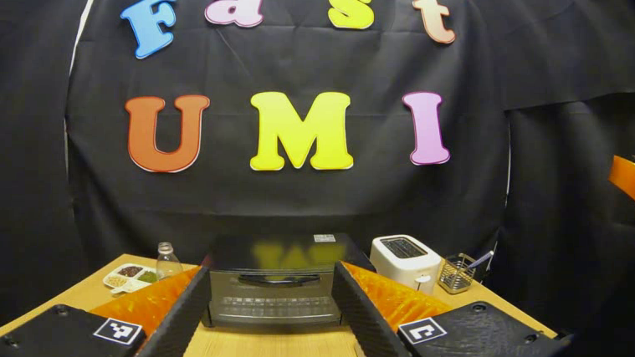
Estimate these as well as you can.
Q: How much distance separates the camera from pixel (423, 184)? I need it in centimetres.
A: The depth is 90.5 centimetres.
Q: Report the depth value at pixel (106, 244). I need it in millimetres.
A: Around 742 millimetres.
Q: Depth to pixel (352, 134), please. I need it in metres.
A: Depth: 0.868 metres.
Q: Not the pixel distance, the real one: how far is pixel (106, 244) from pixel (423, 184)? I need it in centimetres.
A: Looks like 119.3 centimetres.
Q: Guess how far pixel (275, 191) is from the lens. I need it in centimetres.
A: That's 83.9 centimetres.
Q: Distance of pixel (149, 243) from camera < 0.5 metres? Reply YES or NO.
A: NO
